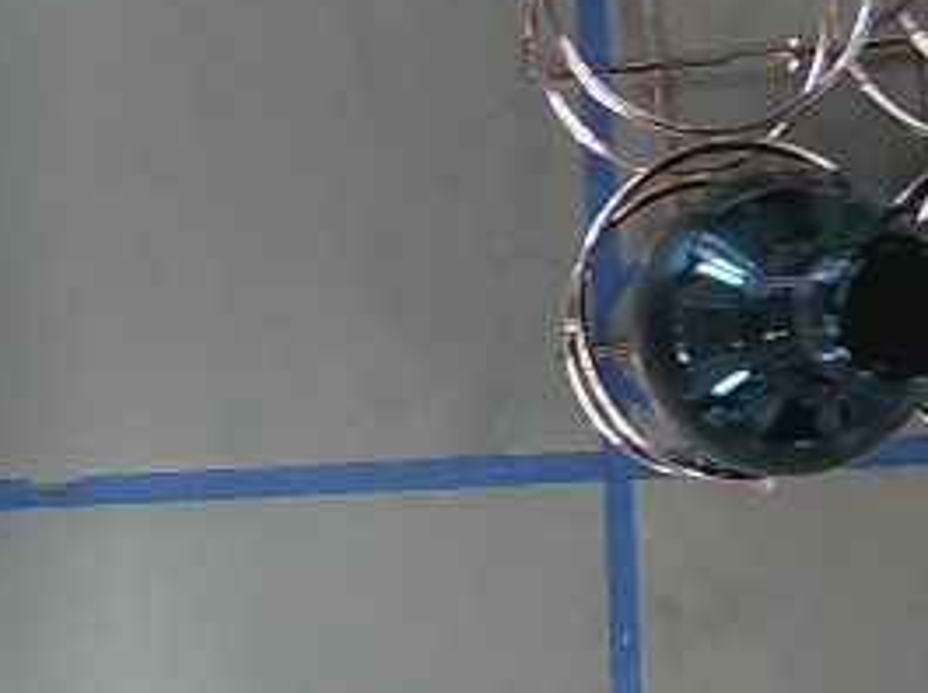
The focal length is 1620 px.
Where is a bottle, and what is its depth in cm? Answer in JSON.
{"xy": [789, 313], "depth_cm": 28.8}
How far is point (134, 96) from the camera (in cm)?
51.5
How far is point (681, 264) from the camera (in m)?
0.357
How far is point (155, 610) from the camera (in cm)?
52.8
